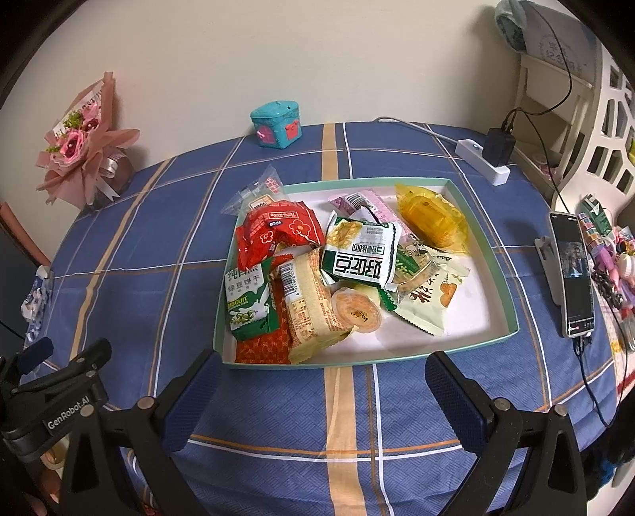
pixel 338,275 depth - 209mm
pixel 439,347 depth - 207mm
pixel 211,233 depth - 320mm
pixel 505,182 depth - 332mm
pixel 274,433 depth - 181mm
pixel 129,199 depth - 435mm
